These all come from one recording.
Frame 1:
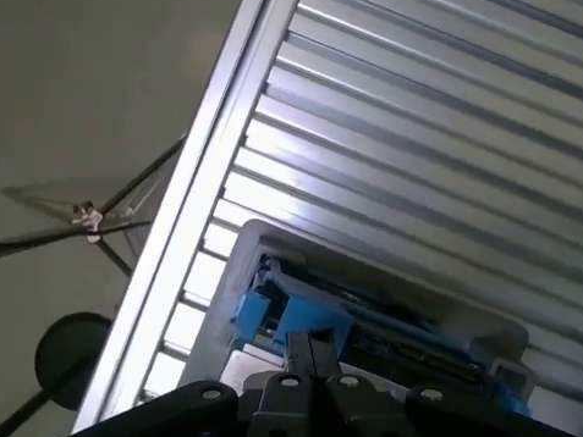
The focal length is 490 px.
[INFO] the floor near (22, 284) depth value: 111 centimeters
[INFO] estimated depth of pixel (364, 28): 34 centimeters
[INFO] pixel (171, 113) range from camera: 111 centimeters
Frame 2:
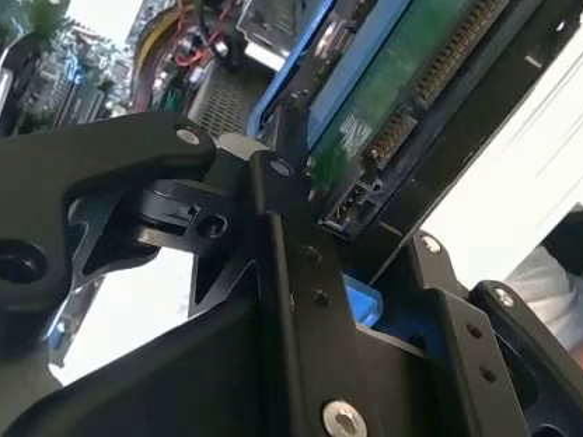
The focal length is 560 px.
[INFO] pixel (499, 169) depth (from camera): 53 centimeters
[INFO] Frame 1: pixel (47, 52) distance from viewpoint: 111 centimeters
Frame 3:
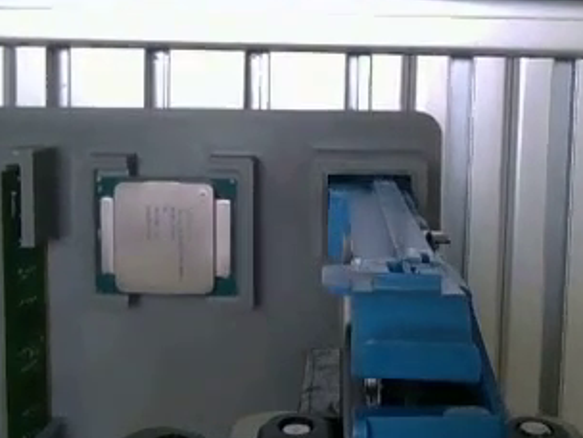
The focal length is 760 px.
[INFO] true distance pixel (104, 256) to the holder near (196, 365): 6 centimeters
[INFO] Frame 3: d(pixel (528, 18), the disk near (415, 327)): 20 centimeters
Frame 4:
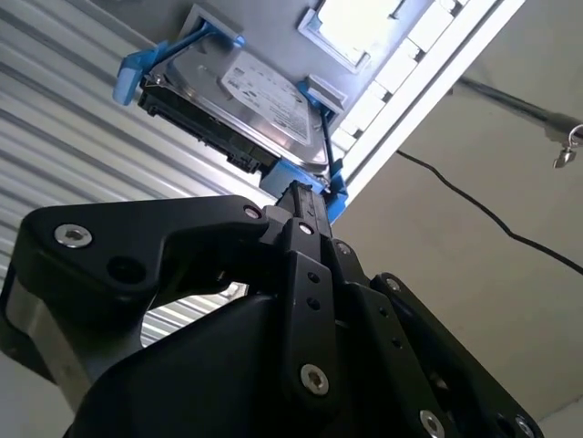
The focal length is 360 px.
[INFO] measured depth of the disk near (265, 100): 20 centimeters
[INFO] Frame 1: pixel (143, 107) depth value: 111 centimeters
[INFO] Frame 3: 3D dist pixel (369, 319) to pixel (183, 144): 18 centimeters
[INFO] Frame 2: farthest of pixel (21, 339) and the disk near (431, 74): The disk near (431, 74)
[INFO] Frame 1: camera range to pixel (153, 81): 111 centimeters
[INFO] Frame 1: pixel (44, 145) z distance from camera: 111 centimeters
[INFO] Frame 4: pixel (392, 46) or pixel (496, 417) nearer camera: Pixel (496, 417)
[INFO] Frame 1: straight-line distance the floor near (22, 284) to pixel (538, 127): 114 centimeters
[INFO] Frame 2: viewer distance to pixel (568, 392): 10 centimeters
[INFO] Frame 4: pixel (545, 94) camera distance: 107 centimeters
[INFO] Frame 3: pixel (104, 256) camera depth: 29 centimeters
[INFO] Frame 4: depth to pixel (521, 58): 102 centimeters
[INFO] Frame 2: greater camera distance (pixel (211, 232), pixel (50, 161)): Pixel (211, 232)
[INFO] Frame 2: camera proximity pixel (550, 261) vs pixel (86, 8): Pixel (86, 8)
